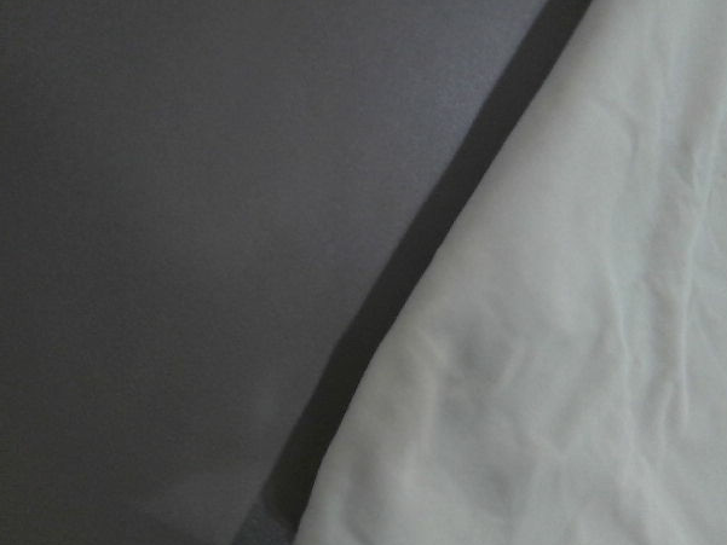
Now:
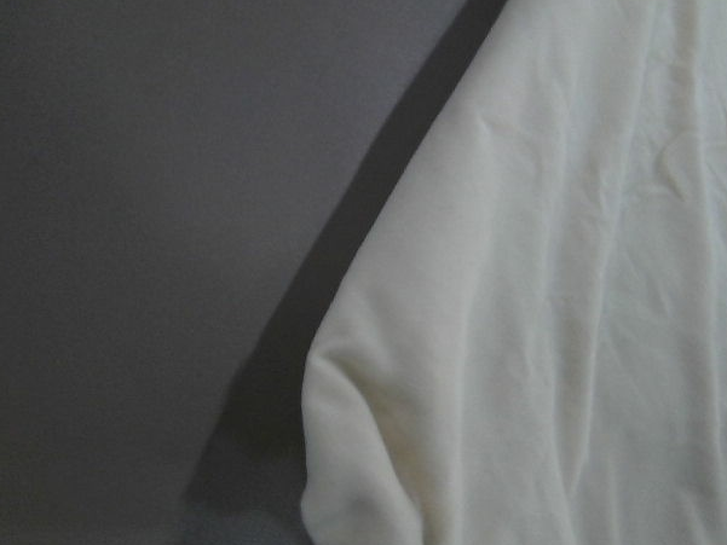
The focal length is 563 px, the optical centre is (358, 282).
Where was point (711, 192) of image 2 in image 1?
out of view
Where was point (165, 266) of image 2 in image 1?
[285, 252]
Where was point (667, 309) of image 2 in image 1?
out of view
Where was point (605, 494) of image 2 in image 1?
[693, 474]
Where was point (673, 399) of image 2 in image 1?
out of view
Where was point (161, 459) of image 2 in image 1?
[285, 447]
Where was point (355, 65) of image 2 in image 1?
[459, 46]
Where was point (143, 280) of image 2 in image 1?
[265, 267]
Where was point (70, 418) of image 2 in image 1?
[200, 407]
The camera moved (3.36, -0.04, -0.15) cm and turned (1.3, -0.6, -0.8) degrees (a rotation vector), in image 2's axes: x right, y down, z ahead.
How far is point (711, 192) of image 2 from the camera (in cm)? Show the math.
Same point in image 1: out of view, so can't triangulate
Depth by eye ≈ 22.1 cm
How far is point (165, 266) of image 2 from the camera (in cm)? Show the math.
Same point in image 1: (285, 252)
Lens distortion: small
Corrected for the turn = (285, 252) rotated by (-1.3, 0.6, 0.8) degrees = (291, 264)
Shift in x = 291 - 165 = 126 px
Pixels from centre = 291 - 358 = -67 px
Depth = (focal length × move right - pixels from centre × move ahead) / shift = (563 × 3.36 - (-67) × (-0.15)) / 126 = (1891.68 - 10.05) / 126 = 1881.63 / 126 = 14.9 cm
